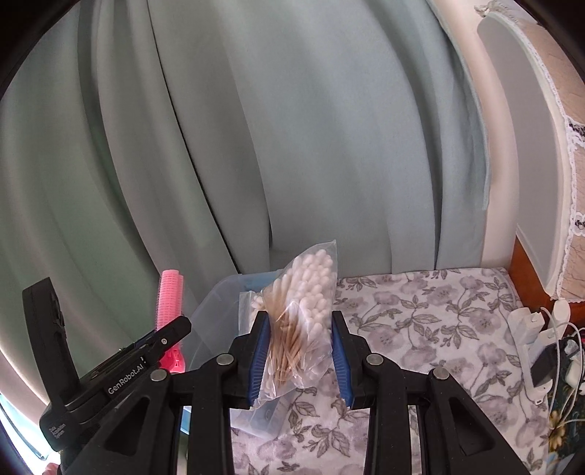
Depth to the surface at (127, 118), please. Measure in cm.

27.4

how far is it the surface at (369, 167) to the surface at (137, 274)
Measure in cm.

51.1

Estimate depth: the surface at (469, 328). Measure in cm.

31.8

